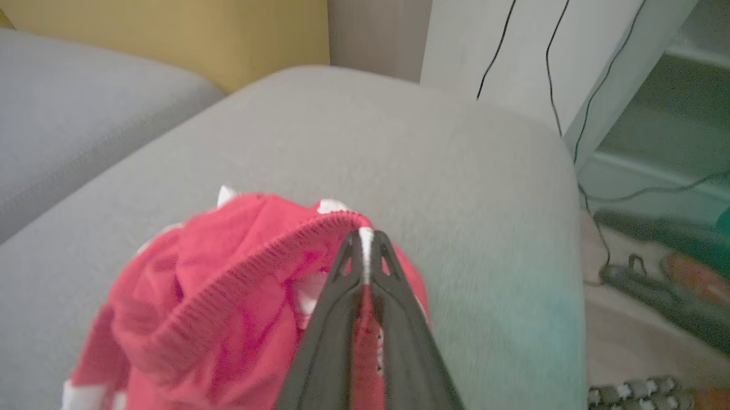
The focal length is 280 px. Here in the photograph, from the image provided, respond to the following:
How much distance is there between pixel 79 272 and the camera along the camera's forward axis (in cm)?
20.6

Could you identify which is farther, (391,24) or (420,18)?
(420,18)

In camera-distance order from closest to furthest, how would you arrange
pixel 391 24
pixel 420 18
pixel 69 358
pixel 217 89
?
pixel 69 358 < pixel 217 89 < pixel 391 24 < pixel 420 18

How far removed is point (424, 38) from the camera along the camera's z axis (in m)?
0.856

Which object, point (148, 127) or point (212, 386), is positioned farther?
point (148, 127)

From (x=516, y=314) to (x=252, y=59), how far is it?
63.2 centimetres

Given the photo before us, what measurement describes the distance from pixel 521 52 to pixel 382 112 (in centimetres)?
70.2

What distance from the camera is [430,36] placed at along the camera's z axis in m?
0.871

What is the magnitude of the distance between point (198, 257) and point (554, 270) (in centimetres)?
26.2

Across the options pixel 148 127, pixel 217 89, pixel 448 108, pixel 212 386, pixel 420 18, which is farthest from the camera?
pixel 420 18

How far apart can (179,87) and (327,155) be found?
0.407 metres

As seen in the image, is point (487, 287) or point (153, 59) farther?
point (153, 59)

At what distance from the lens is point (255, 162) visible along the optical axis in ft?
0.939

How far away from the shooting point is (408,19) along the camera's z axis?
0.719 meters

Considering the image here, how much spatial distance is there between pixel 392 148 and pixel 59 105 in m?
0.540

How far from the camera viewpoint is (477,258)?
0.754 feet

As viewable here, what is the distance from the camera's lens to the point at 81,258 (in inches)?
8.43

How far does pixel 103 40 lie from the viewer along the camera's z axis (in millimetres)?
646

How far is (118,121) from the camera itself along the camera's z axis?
0.421 metres

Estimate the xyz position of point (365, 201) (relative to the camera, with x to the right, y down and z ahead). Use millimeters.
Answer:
(1, -14, 255)

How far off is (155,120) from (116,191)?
0.256 m

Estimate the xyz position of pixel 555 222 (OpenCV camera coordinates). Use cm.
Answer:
(18.2, 0.5, 26.3)

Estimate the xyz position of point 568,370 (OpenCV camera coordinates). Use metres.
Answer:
(0.140, 0.106, 0.186)
